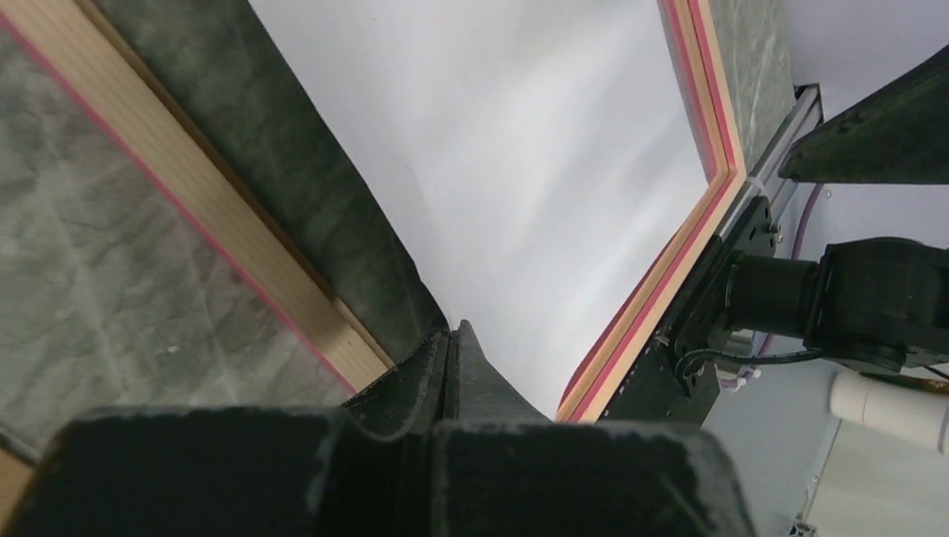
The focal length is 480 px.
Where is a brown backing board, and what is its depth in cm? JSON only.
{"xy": [50, 27], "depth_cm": 11.7}
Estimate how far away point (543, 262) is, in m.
0.262
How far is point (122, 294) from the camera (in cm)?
14.6
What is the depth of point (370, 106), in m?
0.188
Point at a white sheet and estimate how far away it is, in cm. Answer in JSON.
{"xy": [499, 103], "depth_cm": 23.0}
